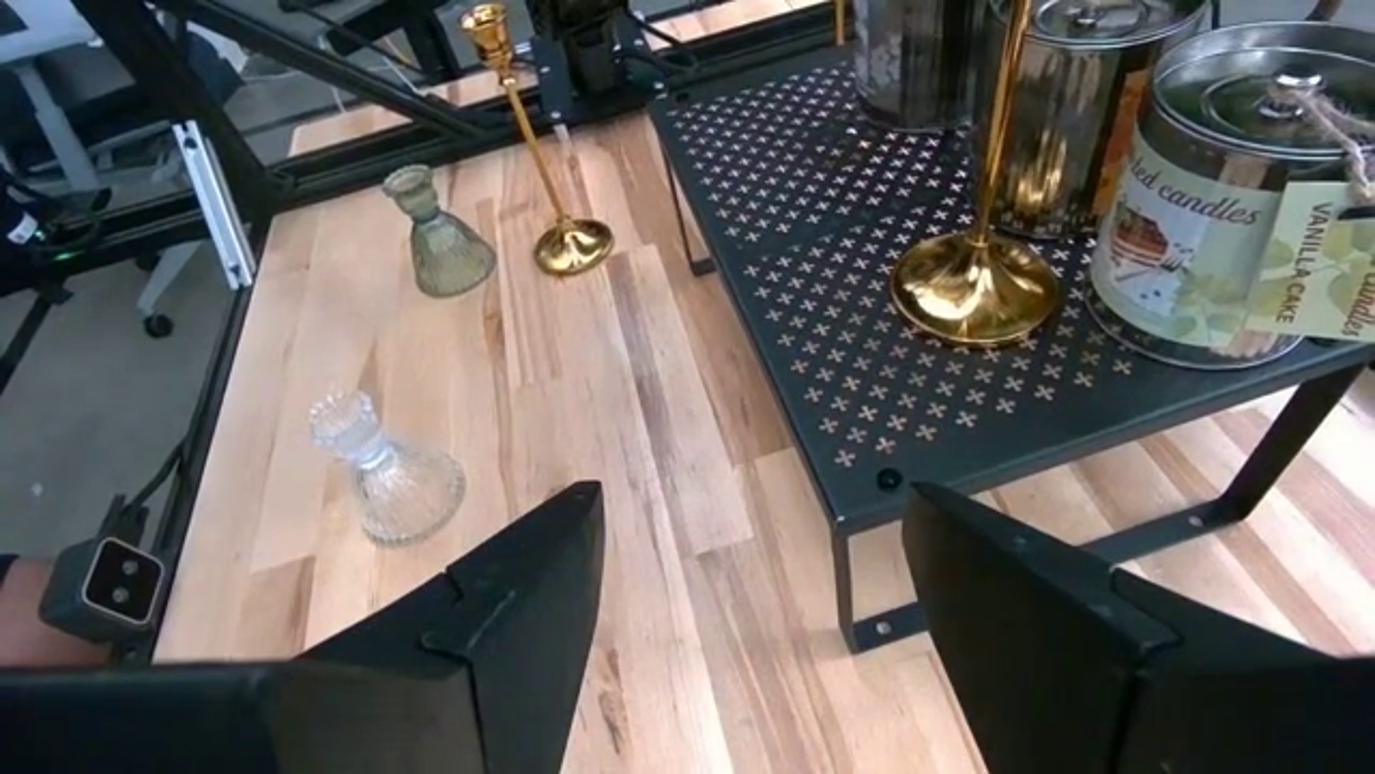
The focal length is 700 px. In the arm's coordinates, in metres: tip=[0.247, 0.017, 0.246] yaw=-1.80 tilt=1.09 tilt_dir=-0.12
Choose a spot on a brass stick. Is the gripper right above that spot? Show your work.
Brass stick: pixel (1000, 142)
Spot straight below the gripper: below the image
Gap right in the image: about 0.087 m
Gap up in the image: about 0.173 m
Image right, in the arm's axes = (cos(yaw), sin(yaw)) = (cos(-1.80), sin(-1.80)) = (-0.227, -0.974)
Image up, in the arm's axes = (-sin(yaw), cos(yaw)) = (0.974, -0.227)
Move = gap right * image right + gap up * image up = 0.087 * (-0.227, -0.974) + 0.173 * (0.974, -0.227) = (0.149, -0.124) m
Target = tip + move = (0.247, 0.017) + (0.149, -0.124) = (0.396, -0.107) m
Distance to move = sqrt(0.149^2 + (-0.124)^2) = 0.194 m
Lined up (within 0.02 m)? 0.194 >= 0.02, so no
